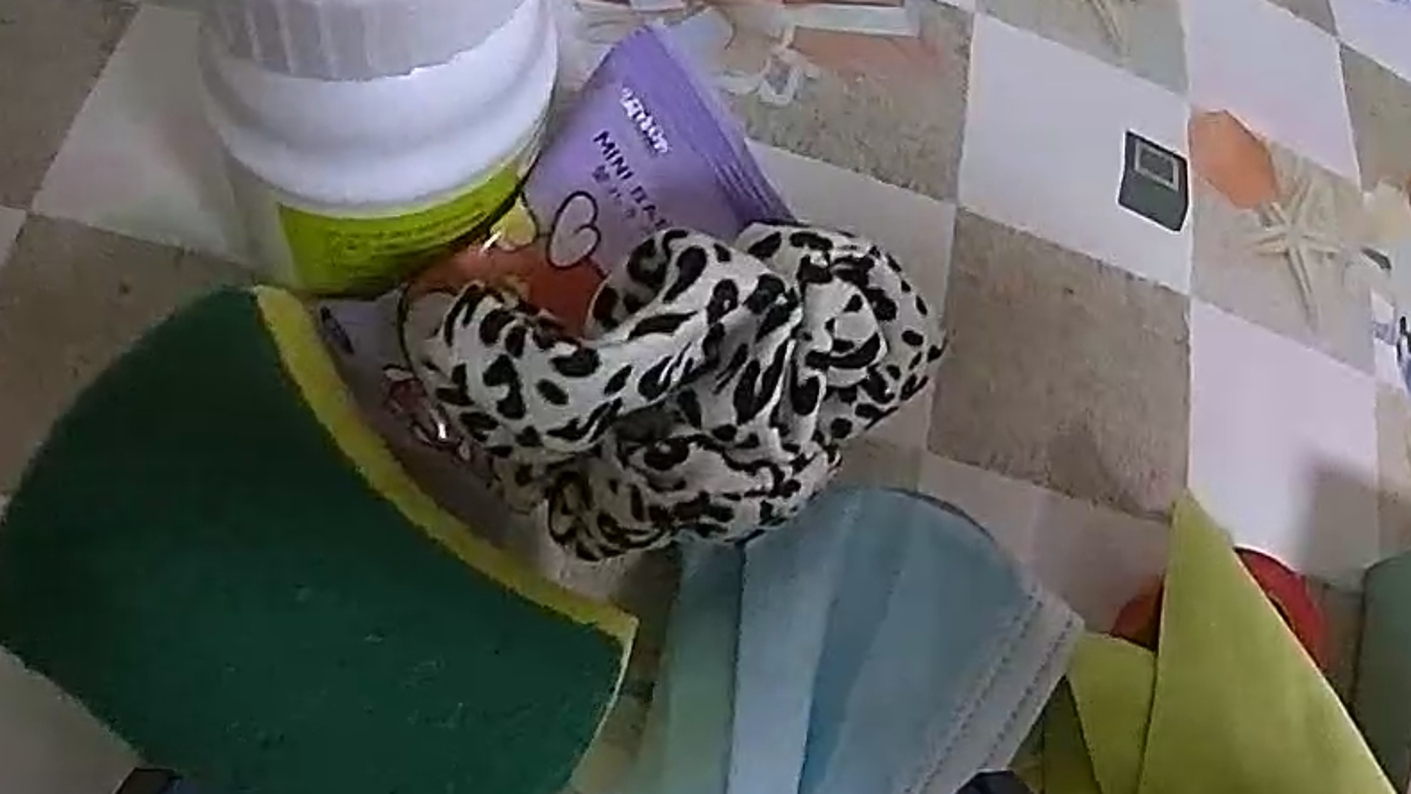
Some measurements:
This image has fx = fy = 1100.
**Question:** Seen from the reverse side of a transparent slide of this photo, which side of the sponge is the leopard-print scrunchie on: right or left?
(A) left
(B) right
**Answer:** A

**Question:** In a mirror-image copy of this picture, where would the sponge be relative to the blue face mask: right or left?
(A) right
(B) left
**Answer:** A

